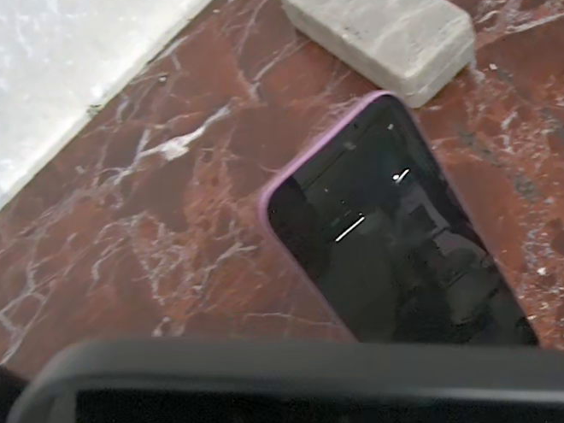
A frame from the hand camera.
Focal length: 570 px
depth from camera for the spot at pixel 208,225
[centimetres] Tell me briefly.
It's about 44.3 cm away.
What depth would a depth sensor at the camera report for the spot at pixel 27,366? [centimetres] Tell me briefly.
43.8 cm.
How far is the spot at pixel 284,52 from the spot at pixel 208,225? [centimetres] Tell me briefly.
About 16.0 cm apart.
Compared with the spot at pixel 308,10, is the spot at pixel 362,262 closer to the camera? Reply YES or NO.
YES
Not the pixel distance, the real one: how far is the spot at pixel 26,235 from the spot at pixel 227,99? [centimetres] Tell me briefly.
19.6 cm
